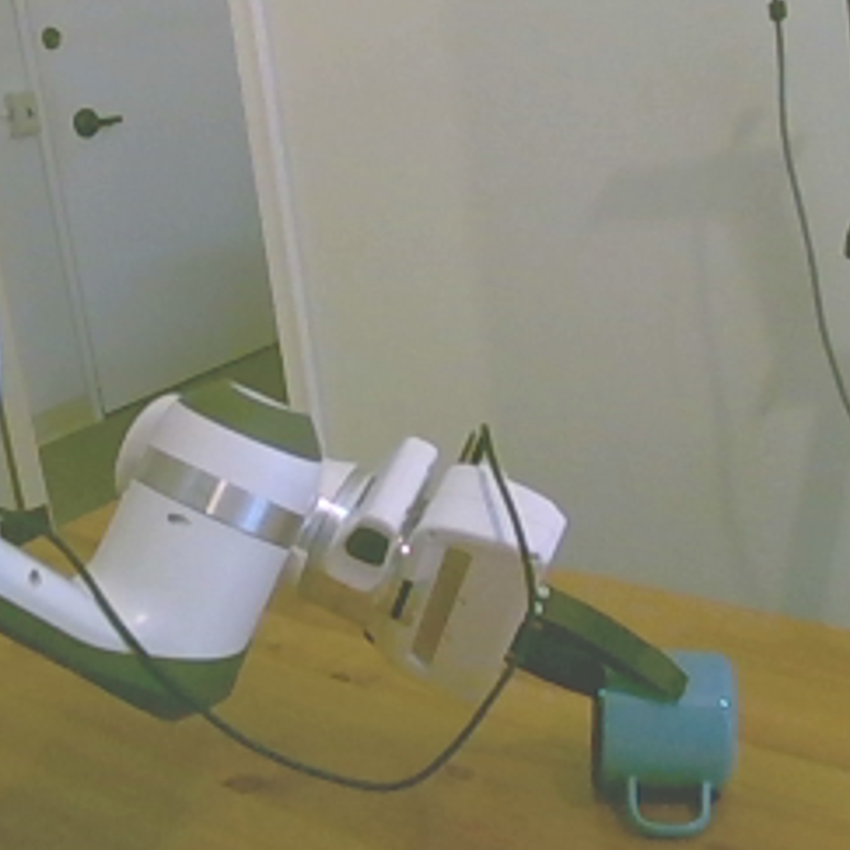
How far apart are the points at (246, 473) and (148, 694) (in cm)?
12.1
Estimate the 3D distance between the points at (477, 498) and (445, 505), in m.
0.017
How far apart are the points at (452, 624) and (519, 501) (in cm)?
11.0
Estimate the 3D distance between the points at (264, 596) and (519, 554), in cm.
13.7
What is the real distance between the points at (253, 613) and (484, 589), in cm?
13.5
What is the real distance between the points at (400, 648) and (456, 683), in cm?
4.1
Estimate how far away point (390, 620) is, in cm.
83.9
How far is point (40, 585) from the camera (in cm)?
65.3
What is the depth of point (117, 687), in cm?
69.2
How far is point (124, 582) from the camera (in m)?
0.706
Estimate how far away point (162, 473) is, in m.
0.717
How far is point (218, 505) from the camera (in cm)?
70.5
